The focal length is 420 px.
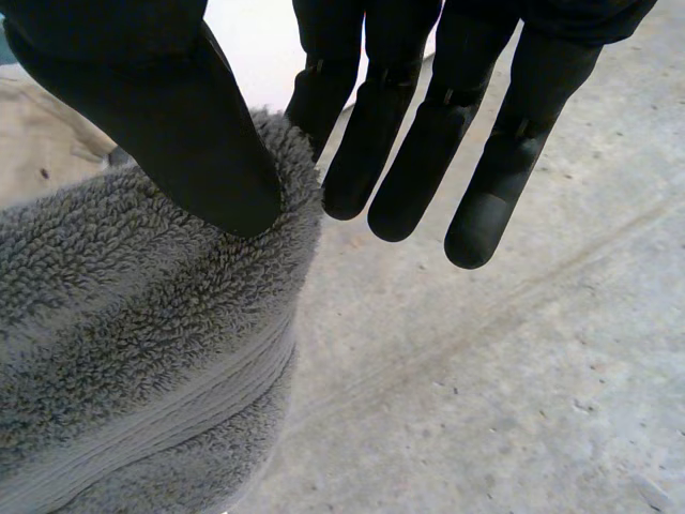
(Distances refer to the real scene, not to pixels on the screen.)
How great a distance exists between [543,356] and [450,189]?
343 mm

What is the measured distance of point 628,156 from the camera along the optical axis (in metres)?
0.728

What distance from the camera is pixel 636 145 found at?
2.403ft

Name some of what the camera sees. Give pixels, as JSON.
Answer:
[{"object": "towel", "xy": [140, 354]}]

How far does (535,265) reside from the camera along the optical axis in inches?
27.47

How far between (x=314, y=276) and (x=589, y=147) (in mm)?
559

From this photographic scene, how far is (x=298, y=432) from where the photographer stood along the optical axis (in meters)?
0.710

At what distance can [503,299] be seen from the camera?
27.22 inches

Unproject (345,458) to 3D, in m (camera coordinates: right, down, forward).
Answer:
(0.010, 0.326, 0.667)

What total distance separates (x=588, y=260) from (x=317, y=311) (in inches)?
18.39

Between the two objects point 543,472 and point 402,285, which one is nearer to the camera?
point 543,472

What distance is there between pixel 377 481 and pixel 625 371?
1.300 ft

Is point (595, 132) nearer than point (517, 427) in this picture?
No

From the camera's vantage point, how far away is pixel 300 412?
28.46 inches

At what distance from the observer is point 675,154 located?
2.307 feet

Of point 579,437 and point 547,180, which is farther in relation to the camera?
point 547,180

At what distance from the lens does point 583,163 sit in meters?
0.747

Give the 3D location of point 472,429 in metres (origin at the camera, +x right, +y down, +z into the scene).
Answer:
(0.200, 0.264, 0.626)
